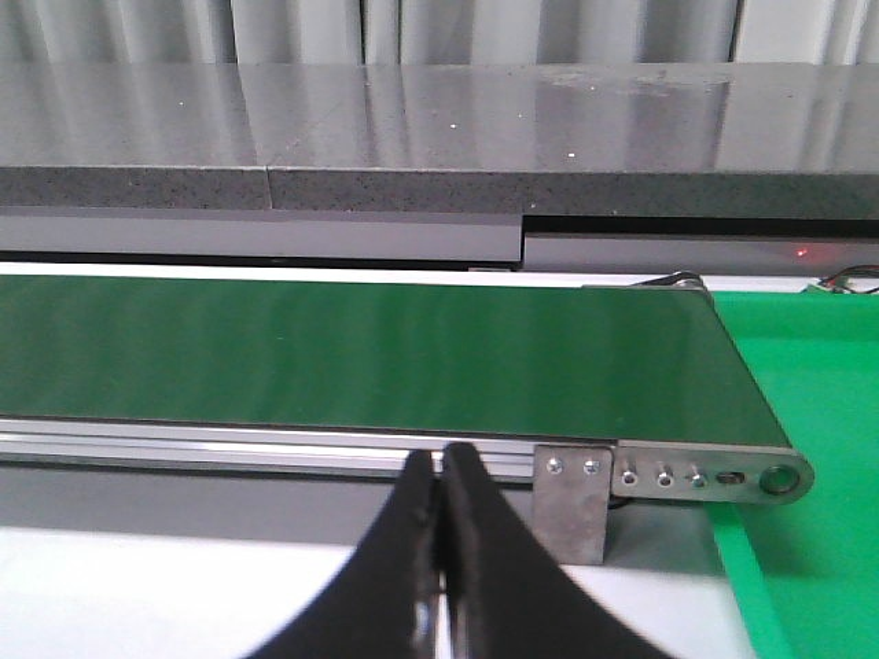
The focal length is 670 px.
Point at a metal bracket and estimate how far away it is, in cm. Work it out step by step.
Location: (572, 474)
Endpoints: (532, 503), (607, 505)
Size in pixels = sqrt((607 - 532)^2 + (505 - 503)^2) = 75 px
Actual size ≈ 3.3 cm
Distance from the camera = focal length * actual size / size in pixels = 670 * 3.3 / 75 = 29.5 cm
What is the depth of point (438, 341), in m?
0.368
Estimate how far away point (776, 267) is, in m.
0.594
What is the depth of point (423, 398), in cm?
32.1
